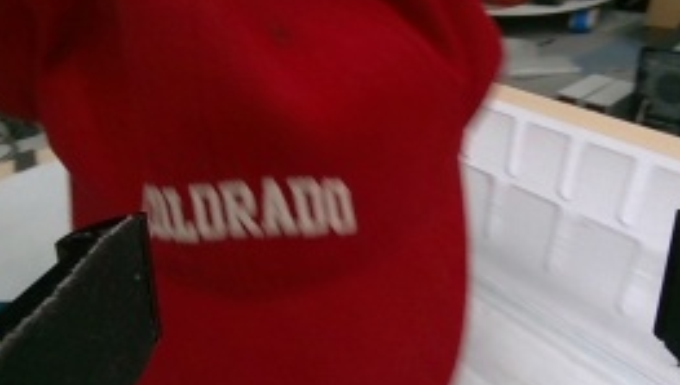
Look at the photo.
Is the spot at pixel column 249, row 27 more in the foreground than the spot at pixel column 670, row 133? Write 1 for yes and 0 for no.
1

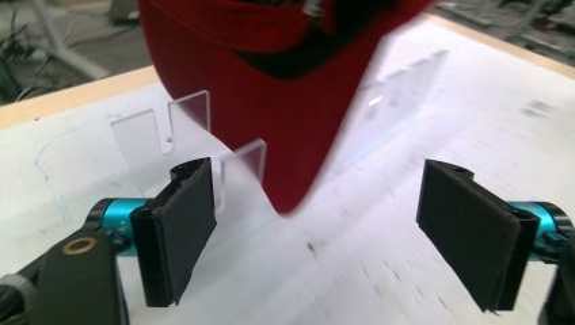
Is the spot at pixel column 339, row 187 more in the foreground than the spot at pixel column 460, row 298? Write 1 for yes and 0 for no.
0

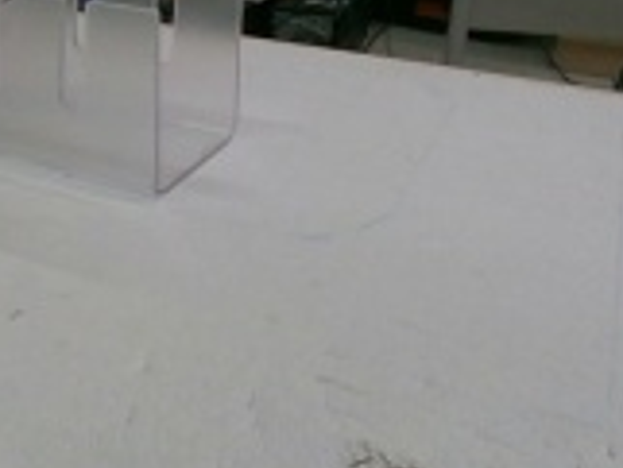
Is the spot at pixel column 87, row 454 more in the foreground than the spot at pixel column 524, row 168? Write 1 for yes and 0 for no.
1

